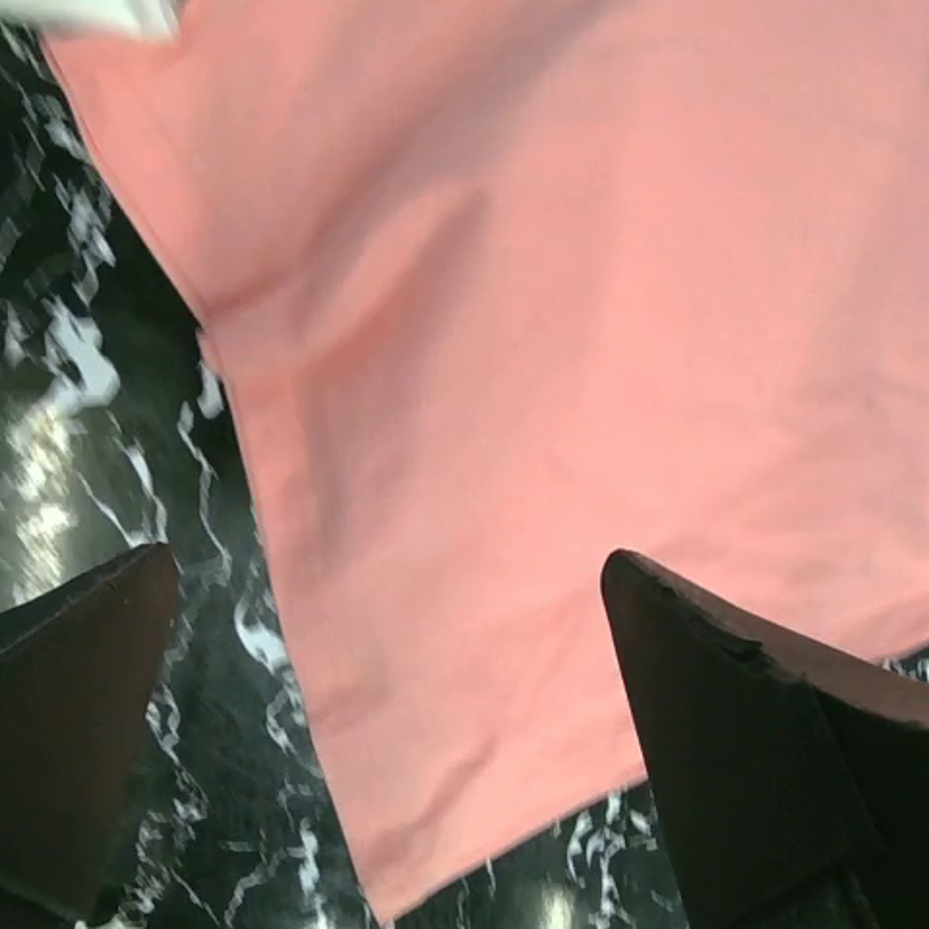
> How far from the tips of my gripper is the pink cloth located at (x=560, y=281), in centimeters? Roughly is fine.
Distance is 23 cm.
